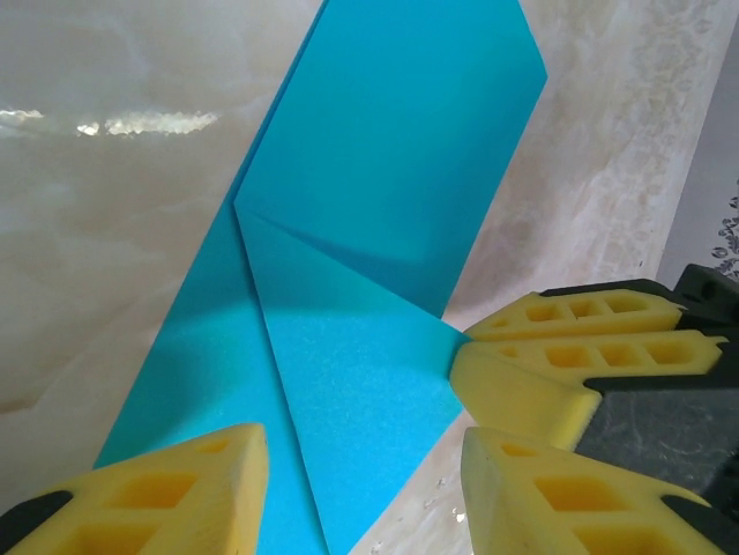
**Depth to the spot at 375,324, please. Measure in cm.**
12.9 cm

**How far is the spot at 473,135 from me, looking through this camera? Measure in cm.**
14.8 cm

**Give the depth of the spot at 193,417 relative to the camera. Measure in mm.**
99 mm

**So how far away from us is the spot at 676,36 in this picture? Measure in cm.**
28.5 cm

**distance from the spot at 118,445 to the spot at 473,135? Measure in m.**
0.130 m

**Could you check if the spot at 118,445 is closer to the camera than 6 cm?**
No

